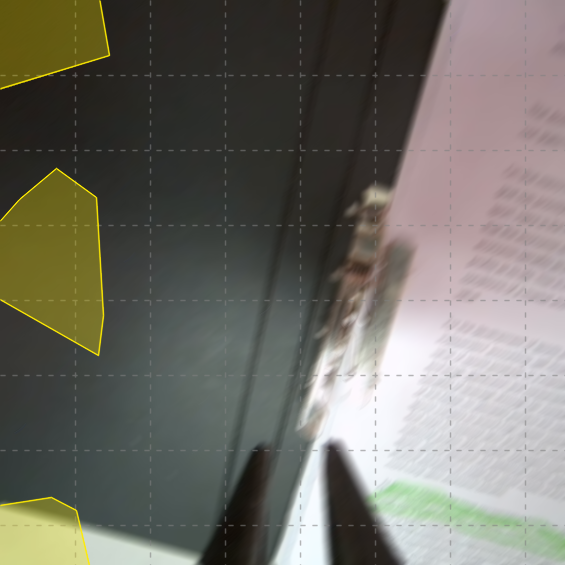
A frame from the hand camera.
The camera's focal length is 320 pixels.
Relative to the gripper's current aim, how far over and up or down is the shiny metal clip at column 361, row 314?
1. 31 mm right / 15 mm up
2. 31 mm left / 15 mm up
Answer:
1
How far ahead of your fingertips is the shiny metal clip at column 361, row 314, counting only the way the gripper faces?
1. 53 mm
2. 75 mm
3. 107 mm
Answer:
1
